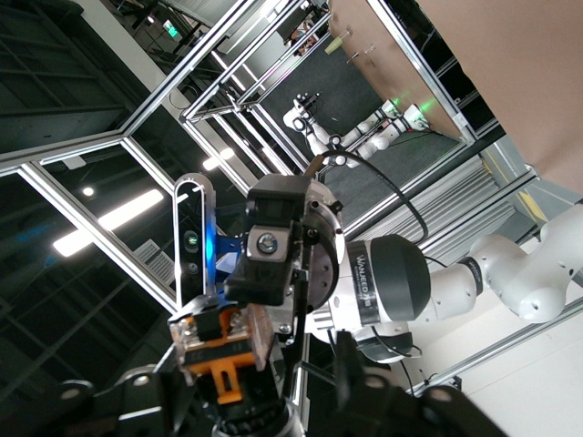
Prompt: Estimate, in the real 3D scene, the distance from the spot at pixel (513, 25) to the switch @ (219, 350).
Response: Close to 38.5in.

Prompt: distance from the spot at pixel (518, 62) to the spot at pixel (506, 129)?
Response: It's about 16.4in.

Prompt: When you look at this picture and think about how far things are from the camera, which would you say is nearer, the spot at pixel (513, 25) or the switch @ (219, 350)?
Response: Pretty sure it's the switch @ (219, 350).

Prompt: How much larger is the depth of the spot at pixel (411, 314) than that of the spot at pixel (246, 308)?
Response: The gap is 11.3in.

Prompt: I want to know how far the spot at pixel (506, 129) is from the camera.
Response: Its depth is about 49.0in.

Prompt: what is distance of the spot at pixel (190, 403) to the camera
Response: It's 5.4in away.

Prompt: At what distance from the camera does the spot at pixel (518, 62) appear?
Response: About 34.6in from the camera.

